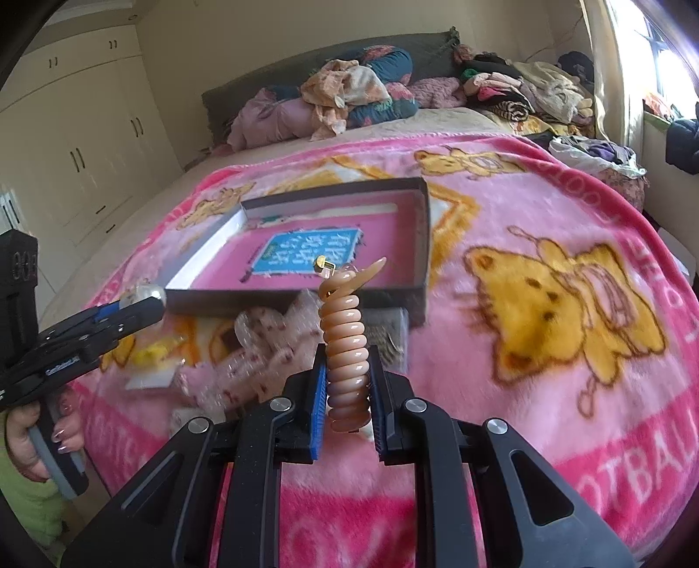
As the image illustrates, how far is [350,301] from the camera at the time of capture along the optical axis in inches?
4.43

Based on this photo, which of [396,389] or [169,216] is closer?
[396,389]

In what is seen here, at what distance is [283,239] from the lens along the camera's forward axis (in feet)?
1.118

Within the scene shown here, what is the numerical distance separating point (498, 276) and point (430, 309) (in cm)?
7.4

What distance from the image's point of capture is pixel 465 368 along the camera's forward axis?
0.162m

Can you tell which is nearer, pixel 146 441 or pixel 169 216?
pixel 146 441

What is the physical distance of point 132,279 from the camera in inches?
15.79

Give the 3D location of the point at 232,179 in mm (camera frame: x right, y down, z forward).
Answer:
(-342, -322, 707)

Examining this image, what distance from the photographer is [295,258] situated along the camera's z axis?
29.8cm

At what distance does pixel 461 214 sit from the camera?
0.300 meters

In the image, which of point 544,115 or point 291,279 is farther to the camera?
point 544,115

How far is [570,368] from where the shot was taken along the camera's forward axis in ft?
0.428

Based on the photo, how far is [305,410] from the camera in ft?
0.243

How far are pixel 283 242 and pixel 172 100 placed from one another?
115.96 inches

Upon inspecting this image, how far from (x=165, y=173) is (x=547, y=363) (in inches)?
123.90

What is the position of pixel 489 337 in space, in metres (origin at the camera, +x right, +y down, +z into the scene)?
(0.102, 0.036, 0.170)

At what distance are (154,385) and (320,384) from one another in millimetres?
203
